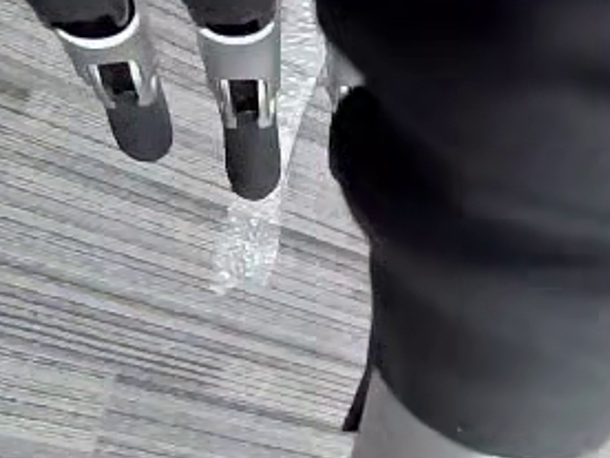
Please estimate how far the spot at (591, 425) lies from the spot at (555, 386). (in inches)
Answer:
approximately 0.8 inches
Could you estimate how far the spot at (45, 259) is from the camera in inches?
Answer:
approximately 21.6 inches
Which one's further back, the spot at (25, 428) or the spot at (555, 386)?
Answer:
the spot at (25, 428)
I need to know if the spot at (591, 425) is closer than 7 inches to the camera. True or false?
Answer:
true
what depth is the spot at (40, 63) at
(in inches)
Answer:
approximately 21.6 inches
